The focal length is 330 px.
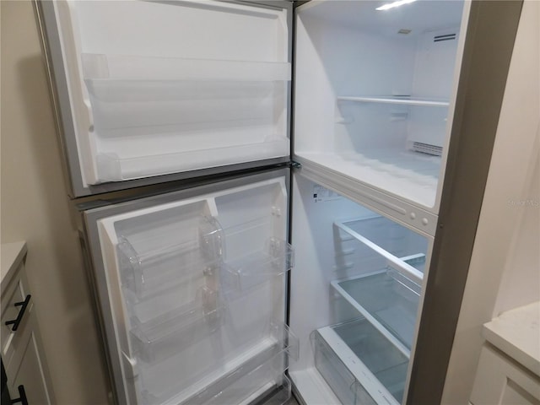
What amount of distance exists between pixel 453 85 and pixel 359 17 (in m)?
0.58

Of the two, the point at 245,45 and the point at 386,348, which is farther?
the point at 386,348

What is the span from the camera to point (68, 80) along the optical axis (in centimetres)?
70

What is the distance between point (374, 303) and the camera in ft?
5.00

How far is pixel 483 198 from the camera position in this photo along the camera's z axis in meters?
0.71

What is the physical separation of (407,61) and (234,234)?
3.29 ft

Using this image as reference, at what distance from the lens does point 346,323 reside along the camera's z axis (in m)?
1.65

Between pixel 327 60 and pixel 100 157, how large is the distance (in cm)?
87

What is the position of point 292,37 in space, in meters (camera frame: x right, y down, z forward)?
(0.07, -0.54, 1.07)

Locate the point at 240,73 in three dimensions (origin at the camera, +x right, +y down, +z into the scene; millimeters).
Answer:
(-84, -359, 915)

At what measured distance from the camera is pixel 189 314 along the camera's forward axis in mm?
1041

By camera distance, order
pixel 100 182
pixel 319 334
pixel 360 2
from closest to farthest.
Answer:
pixel 100 182, pixel 360 2, pixel 319 334

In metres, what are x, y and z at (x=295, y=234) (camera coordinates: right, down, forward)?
(0.11, 0.13, 1.36)

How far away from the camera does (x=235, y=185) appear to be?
3.39 feet

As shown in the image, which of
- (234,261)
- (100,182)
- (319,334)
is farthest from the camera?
(319,334)

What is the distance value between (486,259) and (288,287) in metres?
0.77

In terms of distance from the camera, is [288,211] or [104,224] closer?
[104,224]

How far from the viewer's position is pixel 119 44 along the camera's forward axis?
0.78m

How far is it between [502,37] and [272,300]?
3.52ft

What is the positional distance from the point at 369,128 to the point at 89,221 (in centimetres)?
110

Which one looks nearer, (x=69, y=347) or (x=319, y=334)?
(x=69, y=347)

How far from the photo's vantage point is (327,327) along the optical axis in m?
1.60

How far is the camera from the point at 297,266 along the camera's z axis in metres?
1.41
